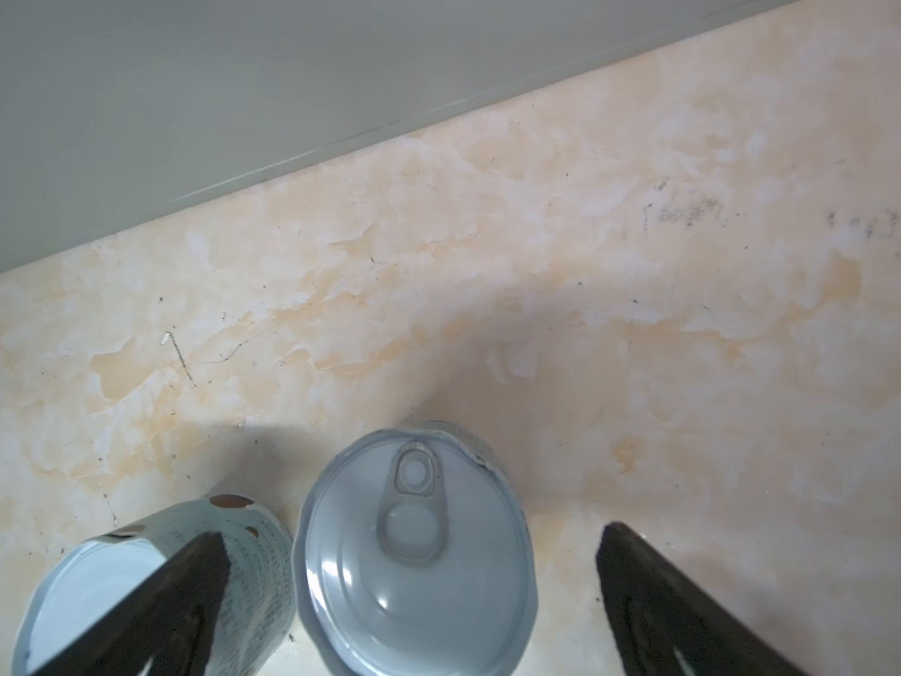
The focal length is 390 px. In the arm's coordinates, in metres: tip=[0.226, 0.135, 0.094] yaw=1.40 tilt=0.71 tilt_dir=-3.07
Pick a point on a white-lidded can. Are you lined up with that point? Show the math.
White-lidded can: pixel (103, 569)
Going straight down, the gripper lands at: (421, 522)
Gap right in the picture: about -0.109 m
Gap up in the picture: about -0.019 m
Picture right, in the arm's axes = (cos(yaw), sin(yaw)) = (cos(1.40), sin(1.40)) = (0.170, 0.985)
Picture up, in the arm's axes = (-sin(yaw), cos(yaw)) = (-0.985, 0.170)
Move = gap right * picture right + gap up * picture up = -0.109 * (0.170, 0.985) + (-0.019) * (-0.985, 0.170) = (0.000, -0.111) m
New position = tip + move = (0.226, 0.135) + (0.000, -0.111) = (0.226, 0.024) m
Length of the move = sqrt(0.000^2 + (-0.111)^2) = 0.111 m
Lined up (within 0.02 m)? 0.111 >= 0.02, so no
